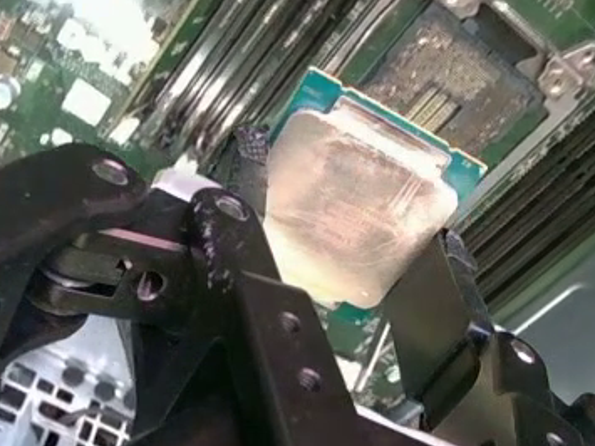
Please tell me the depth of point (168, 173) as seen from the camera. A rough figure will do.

127 millimeters.

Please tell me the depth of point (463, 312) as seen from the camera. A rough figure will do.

128 millimeters.

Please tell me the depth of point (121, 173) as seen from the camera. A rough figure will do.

106 millimeters.

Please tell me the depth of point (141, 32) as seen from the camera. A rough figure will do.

216 millimeters.

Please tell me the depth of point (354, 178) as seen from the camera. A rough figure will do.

142 millimeters.

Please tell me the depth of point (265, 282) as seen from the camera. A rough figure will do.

94 millimeters.

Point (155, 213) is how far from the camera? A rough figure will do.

112 millimeters.

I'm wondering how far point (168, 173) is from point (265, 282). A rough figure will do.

42 millimeters.

